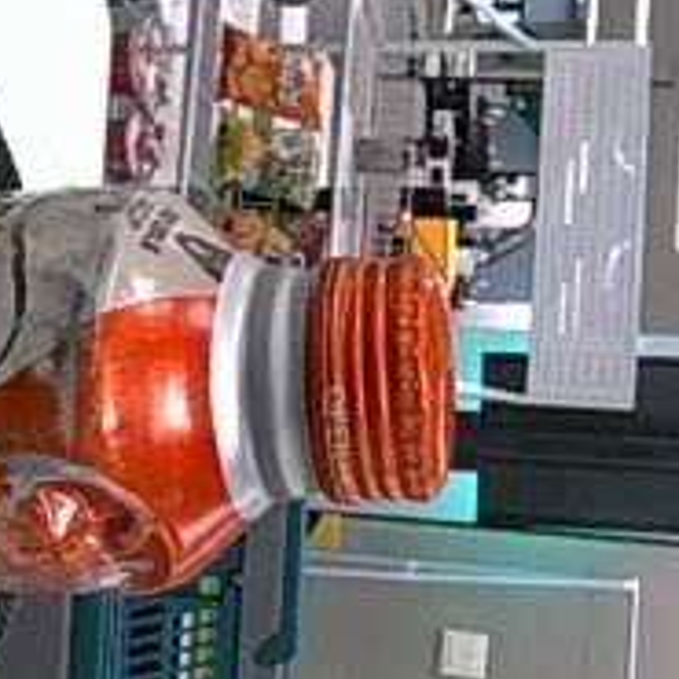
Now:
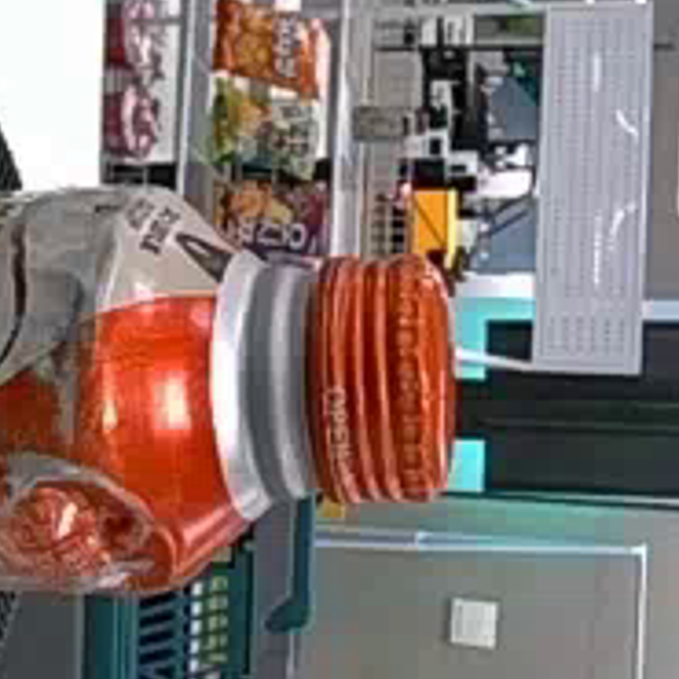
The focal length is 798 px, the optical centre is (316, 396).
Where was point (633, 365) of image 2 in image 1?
[627, 400]
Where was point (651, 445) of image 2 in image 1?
[644, 481]
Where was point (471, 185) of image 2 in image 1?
[471, 214]
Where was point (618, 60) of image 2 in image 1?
[616, 98]
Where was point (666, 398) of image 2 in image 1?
[661, 434]
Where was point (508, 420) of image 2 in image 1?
[503, 452]
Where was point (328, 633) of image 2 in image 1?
[317, 661]
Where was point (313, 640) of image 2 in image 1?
[301, 669]
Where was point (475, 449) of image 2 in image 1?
[468, 480]
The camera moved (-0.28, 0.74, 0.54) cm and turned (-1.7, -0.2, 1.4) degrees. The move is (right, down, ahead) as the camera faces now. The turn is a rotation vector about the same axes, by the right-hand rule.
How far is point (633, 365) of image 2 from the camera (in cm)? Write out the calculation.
In image 1: (627, 400)
Lens distortion: small
Without the rotation = (627, 400) rotated by (1.7, 0.2, -1.4) degrees = (630, 369)
Shift in y = 369 - 365 = 4 px, too small to triangulate
Depth: about 145.9 cm
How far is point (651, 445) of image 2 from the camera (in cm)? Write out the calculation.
In image 1: (644, 481)
Lens distortion: small
Without the rotation = (644, 481) rotated by (1.7, 0.2, -1.4) degrees = (648, 449)
Shift in y = 449 - 445 = 4 px, too small to triangulate
Depth: about 147.8 cm
